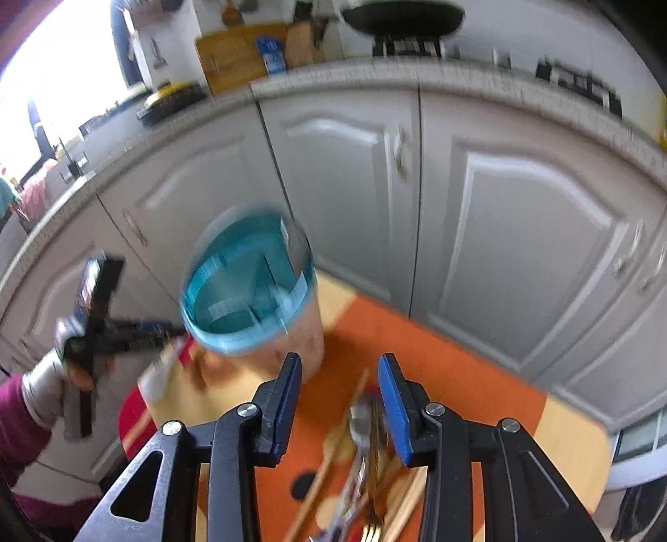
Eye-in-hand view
> depth of the holder at 249,284
Use a full sentence.
The holder at 249,284 is at a depth of 0.239 m.
> Pixel 435,101 is how far from the camera? Use a full sentence.
Pixel 435,101 sits 0.291 m from the camera.
> What is the direct line distance between pixel 436,413 and the holder at 249,284? Use a full sentence.
As the crow flies, pixel 436,413 to the holder at 249,284 is 0.208 m.
> Kindly provide the distance between pixel 435,101 and pixel 298,146. Use a full sentence.
The distance separating pixel 435,101 and pixel 298,146 is roughly 0.381 m.
> How much larger is the depth of pixel 298,146 than that of pixel 167,358? Use a full sentence.
The front-to-back separation from pixel 167,358 back to pixel 298,146 is 0.264 m.
> Which one is deeper in the image, pixel 436,413 or pixel 402,312? Use a full sentence.
Of the pair pixel 402,312 and pixel 436,413, the one farther out is pixel 402,312.
